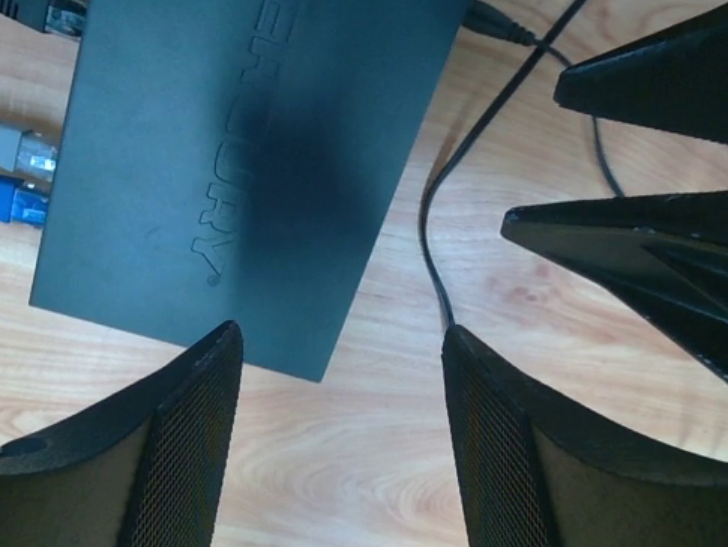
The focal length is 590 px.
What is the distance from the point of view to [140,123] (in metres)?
0.17

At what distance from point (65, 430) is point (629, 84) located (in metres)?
0.15

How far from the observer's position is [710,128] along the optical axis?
153 millimetres

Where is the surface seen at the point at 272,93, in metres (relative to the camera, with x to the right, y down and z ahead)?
(-0.026, -0.052, 0.167)

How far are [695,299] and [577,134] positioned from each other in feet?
0.30

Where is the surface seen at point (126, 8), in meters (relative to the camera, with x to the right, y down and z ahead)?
(-0.064, -0.072, 0.154)

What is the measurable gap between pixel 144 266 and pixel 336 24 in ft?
0.30

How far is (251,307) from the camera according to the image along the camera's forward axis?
19.1 centimetres

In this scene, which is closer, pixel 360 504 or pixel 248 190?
pixel 248 190

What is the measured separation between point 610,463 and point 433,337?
16.1cm

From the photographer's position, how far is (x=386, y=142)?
0.18m

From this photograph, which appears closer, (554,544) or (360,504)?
(554,544)

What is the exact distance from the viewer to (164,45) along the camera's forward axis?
15.8 centimetres

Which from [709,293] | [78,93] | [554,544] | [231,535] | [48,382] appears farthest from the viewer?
[231,535]

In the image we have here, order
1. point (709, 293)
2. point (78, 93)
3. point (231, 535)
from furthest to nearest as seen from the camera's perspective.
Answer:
1. point (231, 535)
2. point (78, 93)
3. point (709, 293)

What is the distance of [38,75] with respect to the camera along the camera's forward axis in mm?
180

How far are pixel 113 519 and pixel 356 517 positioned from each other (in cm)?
20.9

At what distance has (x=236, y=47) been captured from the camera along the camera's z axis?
0.529ft

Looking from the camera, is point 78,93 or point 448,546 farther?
point 448,546

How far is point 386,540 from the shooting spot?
0.27m

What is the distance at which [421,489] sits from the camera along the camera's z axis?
0.26 meters

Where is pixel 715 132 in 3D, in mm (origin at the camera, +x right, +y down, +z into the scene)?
(91, -37, 153)

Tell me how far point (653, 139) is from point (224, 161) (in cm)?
15.1
